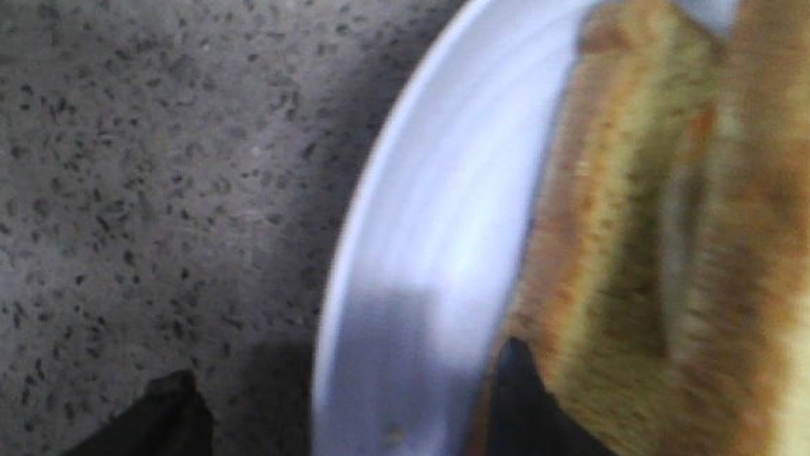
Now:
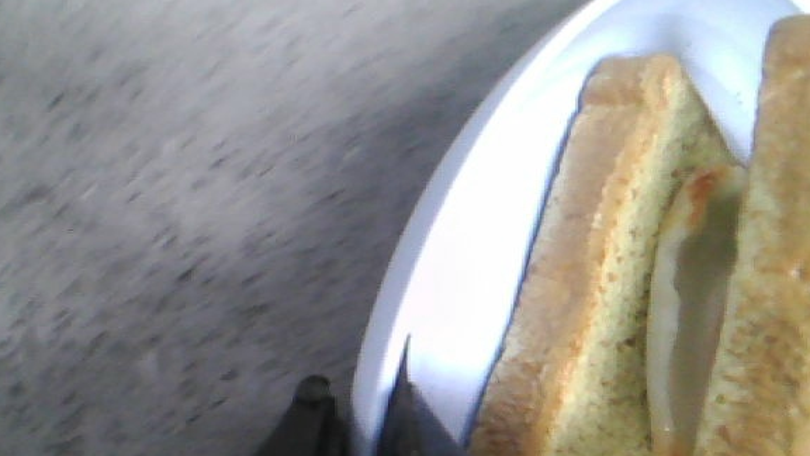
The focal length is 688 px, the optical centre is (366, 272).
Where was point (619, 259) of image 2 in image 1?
moved
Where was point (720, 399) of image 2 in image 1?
moved
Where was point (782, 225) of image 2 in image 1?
moved
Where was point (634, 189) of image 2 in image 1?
moved
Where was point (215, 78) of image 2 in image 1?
out of view
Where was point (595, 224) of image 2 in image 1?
moved
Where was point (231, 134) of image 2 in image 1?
out of view
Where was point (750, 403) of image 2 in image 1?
moved
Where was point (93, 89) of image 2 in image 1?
out of view
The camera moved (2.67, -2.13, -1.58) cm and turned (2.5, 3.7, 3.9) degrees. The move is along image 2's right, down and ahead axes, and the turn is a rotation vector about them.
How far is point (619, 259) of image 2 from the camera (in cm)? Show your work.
Match in image 1: it moved, so can't triangulate
Estimated depth ≈ 15.2 cm
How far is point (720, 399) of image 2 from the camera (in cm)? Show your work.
Match in image 1: it moved, so can't triangulate
Estimated depth ≈ 12.9 cm
